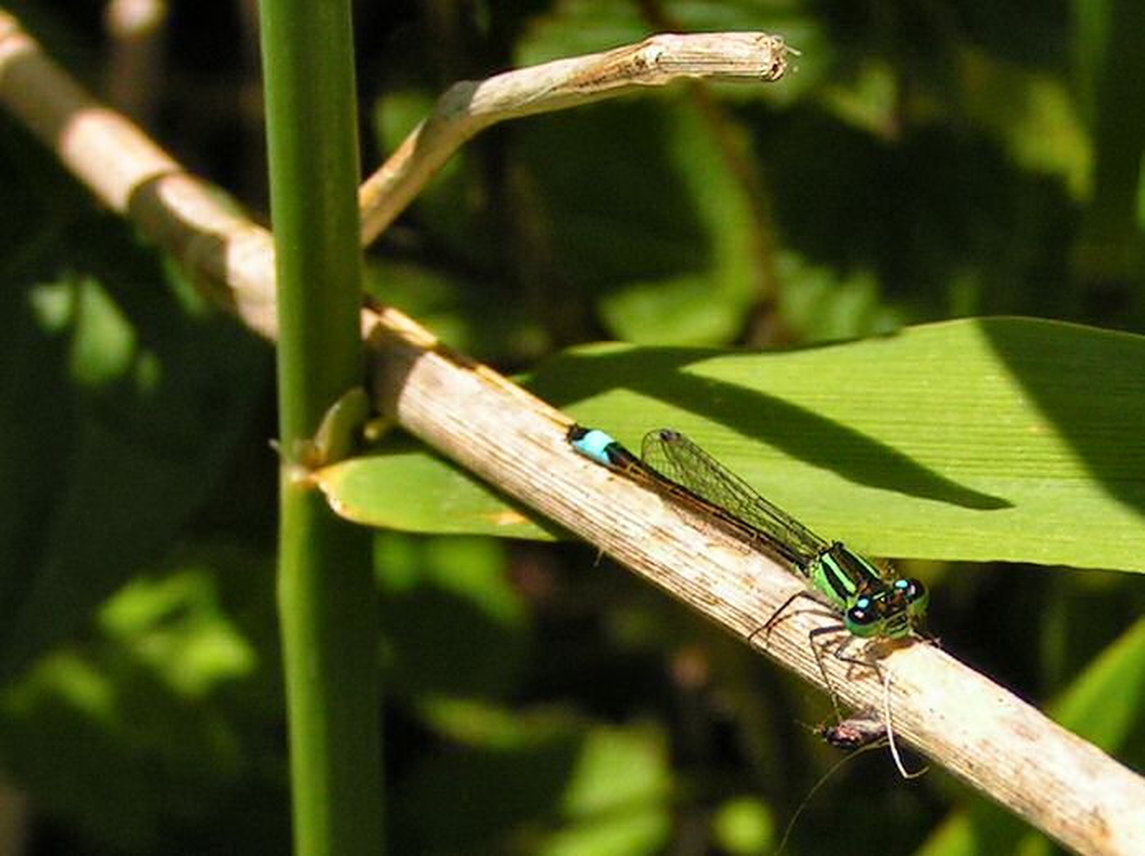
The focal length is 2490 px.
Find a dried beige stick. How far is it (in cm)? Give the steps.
Position in the image: (558, 95)
Endpoints: (358, 194), (778, 36)
Apparent size = √((778 - 358)² + (194 - 36)²) = 449 px
True size ≈ 3.2 cm
Distance = focal length · true size / apparent size = 2490 · 3.2 / 449 = 17.7 cm
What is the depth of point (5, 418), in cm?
24.0
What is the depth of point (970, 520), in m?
0.174
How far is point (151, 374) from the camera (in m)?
0.247
